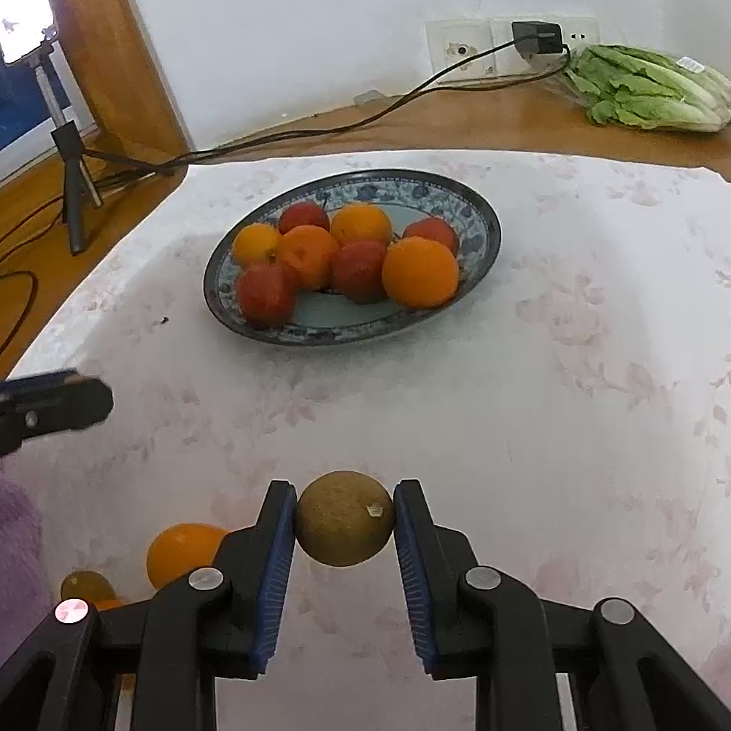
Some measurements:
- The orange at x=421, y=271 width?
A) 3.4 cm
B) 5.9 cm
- A
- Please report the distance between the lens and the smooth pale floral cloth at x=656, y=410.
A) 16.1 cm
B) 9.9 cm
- A
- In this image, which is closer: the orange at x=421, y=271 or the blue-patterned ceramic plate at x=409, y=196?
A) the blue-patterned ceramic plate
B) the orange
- B
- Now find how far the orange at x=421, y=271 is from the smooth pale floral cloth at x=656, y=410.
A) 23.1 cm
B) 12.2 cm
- B
